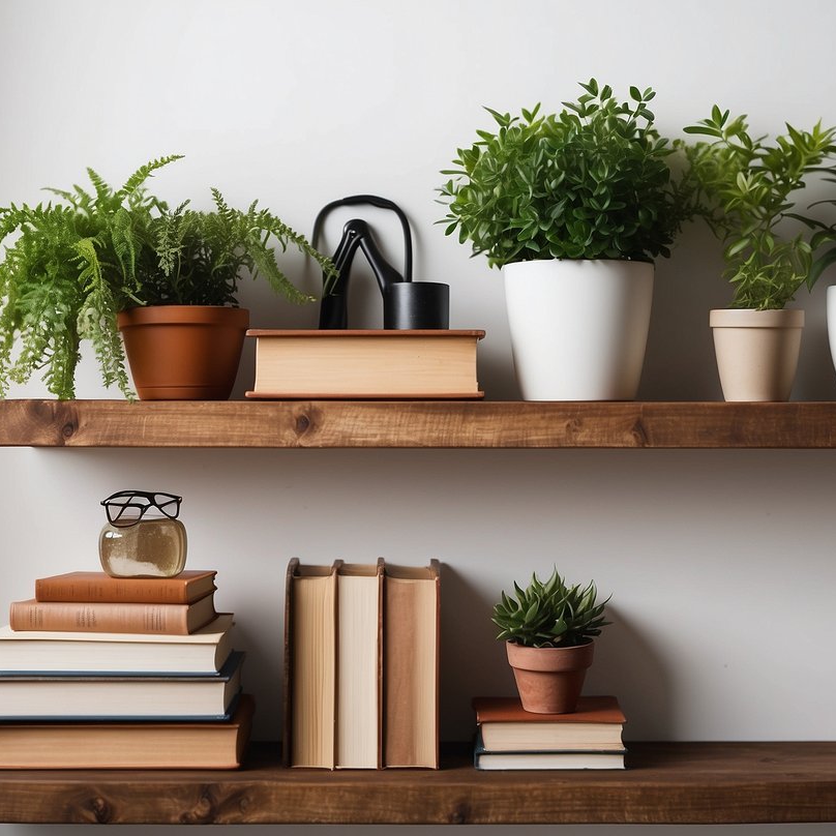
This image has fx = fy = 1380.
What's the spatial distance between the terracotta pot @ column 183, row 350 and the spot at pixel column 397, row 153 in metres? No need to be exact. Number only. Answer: 0.3
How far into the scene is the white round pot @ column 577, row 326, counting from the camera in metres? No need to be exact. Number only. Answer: 1.2
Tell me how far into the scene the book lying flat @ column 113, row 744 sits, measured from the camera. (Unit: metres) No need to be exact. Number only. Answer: 1.2
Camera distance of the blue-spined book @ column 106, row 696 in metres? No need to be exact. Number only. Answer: 1.2
